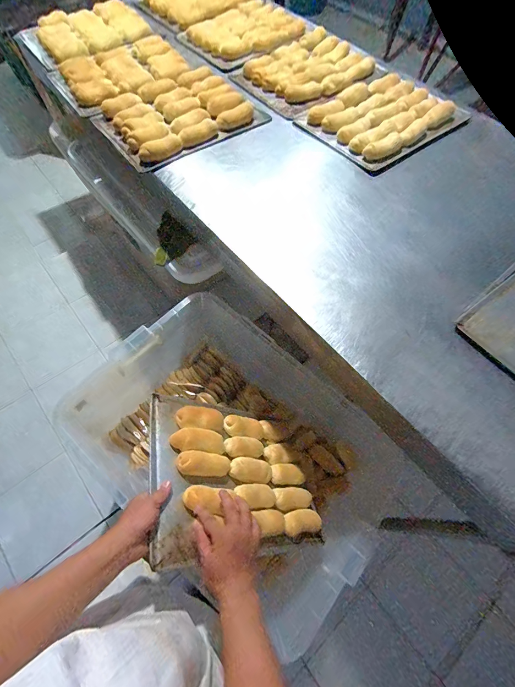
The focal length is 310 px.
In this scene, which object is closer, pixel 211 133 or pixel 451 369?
pixel 451 369

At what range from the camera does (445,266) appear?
71.2 centimetres

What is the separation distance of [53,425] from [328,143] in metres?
1.406

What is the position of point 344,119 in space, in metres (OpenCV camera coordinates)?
(0.258, -0.664, 0.917)

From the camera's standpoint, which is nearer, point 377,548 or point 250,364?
point 377,548

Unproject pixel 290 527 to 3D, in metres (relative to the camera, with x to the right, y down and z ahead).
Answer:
(0.074, 0.416, 0.701)

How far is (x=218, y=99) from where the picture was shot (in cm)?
92.9

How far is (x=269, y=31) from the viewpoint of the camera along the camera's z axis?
47.32 inches

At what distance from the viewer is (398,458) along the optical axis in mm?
801

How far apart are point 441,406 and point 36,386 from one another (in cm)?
147.1

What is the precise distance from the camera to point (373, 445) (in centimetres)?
85.1

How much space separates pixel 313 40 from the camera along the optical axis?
3.843 feet

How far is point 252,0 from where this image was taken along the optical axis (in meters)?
1.308

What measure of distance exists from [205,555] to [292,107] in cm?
124.0

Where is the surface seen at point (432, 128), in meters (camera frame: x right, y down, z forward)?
(0.527, -0.646, 0.931)

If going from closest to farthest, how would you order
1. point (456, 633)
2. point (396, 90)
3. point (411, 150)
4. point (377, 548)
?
point (456, 633) → point (377, 548) → point (411, 150) → point (396, 90)

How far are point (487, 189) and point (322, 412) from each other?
0.752m

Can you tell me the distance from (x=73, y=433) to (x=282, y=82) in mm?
1485

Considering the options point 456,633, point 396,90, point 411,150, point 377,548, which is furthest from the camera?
point 396,90

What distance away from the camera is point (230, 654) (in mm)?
394

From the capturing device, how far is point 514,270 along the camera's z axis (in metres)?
0.689

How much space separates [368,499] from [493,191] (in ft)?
2.819
